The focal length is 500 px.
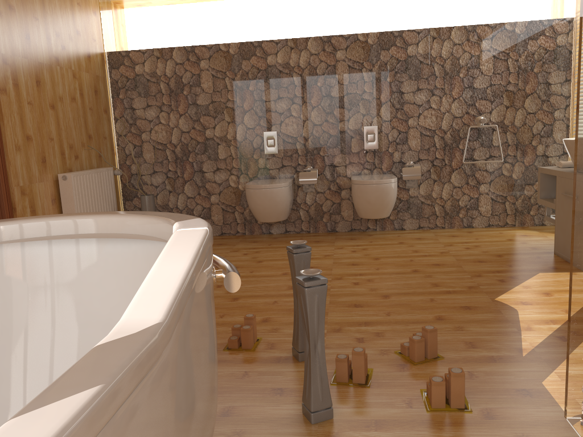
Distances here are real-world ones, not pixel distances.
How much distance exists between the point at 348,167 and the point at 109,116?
2.20 metres

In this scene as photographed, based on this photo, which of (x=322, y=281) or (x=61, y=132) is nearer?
(x=322, y=281)

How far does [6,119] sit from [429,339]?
285 cm

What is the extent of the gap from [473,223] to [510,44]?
151 centimetres

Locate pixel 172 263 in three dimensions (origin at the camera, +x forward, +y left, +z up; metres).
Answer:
(1.00, 0.24, -0.09)

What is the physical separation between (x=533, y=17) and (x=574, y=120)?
3.01 feet

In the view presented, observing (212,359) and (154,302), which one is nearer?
(154,302)

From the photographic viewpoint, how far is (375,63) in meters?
4.28

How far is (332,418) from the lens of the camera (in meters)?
1.60

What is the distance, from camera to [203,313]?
1.08m

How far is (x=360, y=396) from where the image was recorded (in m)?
1.72

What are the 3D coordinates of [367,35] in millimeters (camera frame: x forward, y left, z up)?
(4250, -640, 1541)

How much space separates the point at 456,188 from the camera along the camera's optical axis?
14.4 ft

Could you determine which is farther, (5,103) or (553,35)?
(553,35)

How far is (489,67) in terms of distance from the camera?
13.8ft

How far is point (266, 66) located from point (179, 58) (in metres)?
0.77

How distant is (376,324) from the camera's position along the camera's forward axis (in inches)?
93.0

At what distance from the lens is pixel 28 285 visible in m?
1.45

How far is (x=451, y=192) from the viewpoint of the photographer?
4.40m

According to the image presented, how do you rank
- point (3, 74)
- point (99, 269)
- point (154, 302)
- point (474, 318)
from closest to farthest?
point (154, 302) < point (99, 269) < point (474, 318) < point (3, 74)

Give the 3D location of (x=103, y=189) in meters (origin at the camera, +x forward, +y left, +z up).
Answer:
(4.15, 1.55, 0.24)

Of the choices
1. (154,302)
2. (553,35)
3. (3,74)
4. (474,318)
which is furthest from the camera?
(553,35)

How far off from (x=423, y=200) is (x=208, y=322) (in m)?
3.60
